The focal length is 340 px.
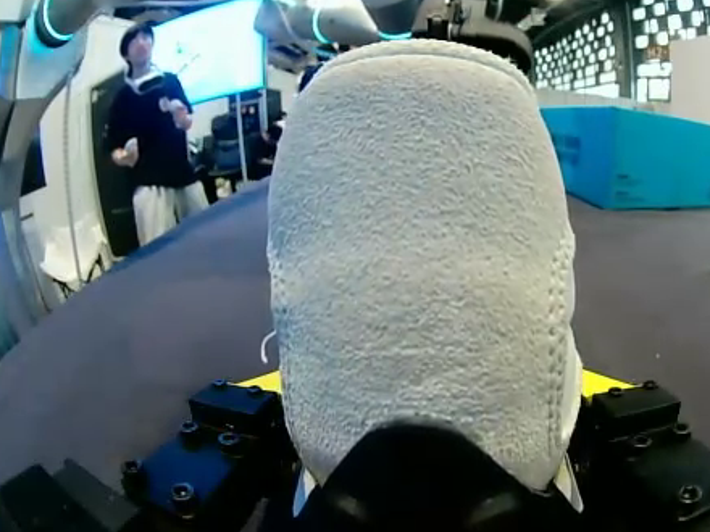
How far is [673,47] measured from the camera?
256.6 centimetres

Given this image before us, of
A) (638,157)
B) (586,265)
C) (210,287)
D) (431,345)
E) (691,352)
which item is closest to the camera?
(431,345)

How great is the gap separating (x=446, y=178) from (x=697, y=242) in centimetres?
36.6

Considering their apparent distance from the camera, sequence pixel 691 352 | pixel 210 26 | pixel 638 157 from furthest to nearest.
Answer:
pixel 210 26
pixel 638 157
pixel 691 352

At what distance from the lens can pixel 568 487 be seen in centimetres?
5.5

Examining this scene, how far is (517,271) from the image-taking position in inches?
2.23

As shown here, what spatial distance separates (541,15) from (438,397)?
24.817ft

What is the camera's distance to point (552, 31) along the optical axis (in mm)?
4887

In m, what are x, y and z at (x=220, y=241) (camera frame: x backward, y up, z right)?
(-0.400, 0.028, -0.169)

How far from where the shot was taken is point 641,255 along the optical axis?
0.715 ft

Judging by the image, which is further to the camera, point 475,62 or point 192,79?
point 192,79

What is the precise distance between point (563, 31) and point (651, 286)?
24.953ft

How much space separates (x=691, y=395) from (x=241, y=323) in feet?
0.846

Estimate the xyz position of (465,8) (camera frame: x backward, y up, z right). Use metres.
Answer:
(-0.229, 0.232, 0.085)

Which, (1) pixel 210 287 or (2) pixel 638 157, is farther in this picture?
(2) pixel 638 157

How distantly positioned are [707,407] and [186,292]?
1.167ft

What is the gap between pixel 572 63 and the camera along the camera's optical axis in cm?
475.5

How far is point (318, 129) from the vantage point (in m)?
0.068

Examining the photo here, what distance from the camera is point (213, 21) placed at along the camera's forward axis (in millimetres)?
1609

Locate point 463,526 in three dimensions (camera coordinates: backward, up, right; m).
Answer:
(-0.042, -0.043, 0.014)

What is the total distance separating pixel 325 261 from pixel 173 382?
153 millimetres

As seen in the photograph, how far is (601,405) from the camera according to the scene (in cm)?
6.0
